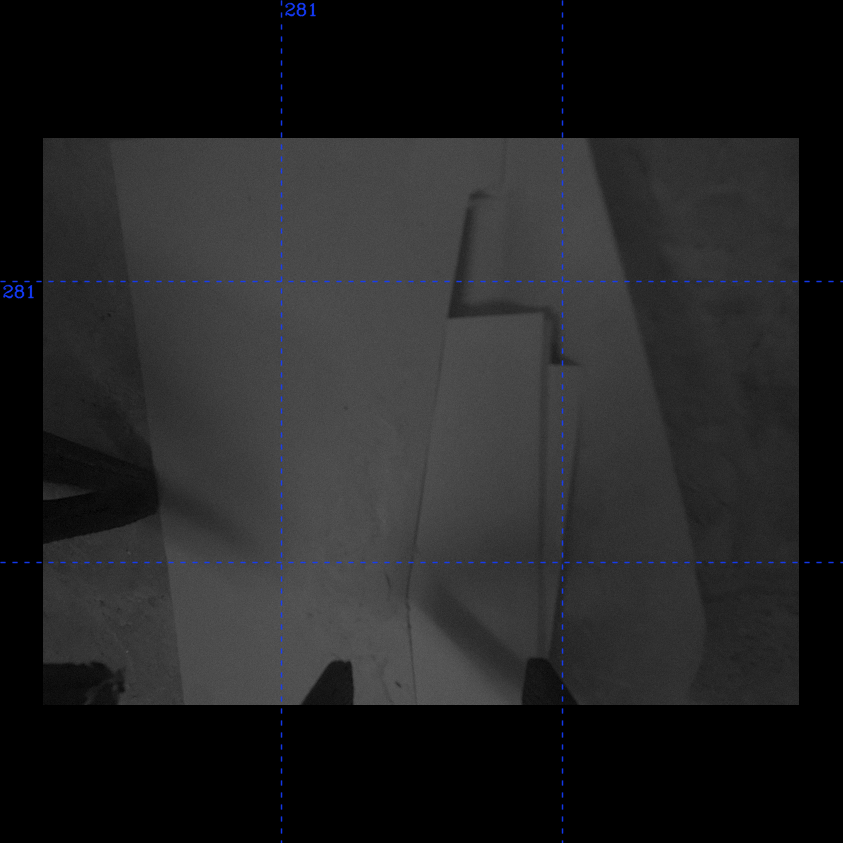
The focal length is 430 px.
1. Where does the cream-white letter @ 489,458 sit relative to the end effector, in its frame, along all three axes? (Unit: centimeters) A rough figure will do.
Right: 2 centimeters, then up: 4 centimeters, then forward: 3 centimeters
